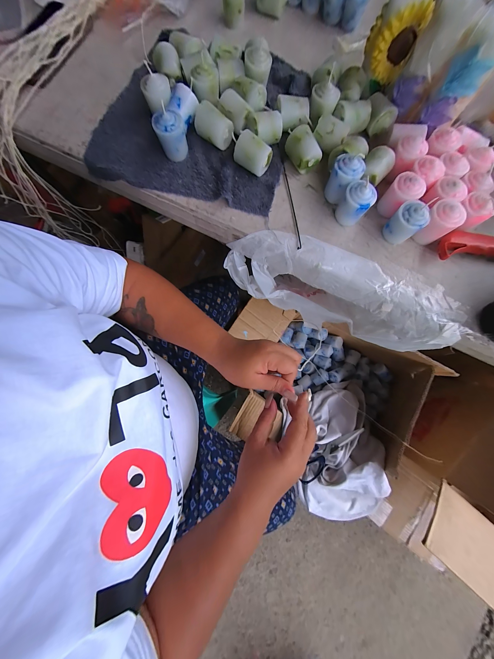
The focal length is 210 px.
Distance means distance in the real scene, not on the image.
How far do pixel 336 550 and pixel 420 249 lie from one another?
1203 millimetres

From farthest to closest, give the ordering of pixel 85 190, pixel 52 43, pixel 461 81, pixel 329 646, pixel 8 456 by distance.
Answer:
pixel 329 646, pixel 85 190, pixel 52 43, pixel 461 81, pixel 8 456

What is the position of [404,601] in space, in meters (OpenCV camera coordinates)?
(0.630, 1.091, 0.846)

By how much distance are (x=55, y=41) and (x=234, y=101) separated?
1.043 feet

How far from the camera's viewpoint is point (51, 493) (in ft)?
0.45

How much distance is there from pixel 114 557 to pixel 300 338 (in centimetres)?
56.4

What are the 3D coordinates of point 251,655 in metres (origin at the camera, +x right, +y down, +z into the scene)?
(0.018, 1.221, 0.791)

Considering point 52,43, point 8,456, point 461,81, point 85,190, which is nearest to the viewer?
point 8,456

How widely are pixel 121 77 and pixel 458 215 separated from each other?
54.1 cm

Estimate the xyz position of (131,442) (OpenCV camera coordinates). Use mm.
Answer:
(-105, 103, 192)

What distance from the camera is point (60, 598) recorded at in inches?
4.74

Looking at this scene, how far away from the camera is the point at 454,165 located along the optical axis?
10.63 inches

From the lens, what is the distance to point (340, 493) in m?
0.47

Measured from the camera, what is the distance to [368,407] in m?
0.59

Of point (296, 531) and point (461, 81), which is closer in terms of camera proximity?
point (461, 81)

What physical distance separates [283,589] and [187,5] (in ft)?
5.61

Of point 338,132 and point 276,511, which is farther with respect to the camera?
point 276,511

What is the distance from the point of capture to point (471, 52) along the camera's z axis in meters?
0.23

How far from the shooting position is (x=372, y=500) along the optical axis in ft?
1.53

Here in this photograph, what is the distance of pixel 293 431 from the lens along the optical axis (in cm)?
23.4

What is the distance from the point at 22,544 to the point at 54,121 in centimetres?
51.3

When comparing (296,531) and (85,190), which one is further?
(296,531)

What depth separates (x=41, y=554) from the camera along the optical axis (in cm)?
12.9
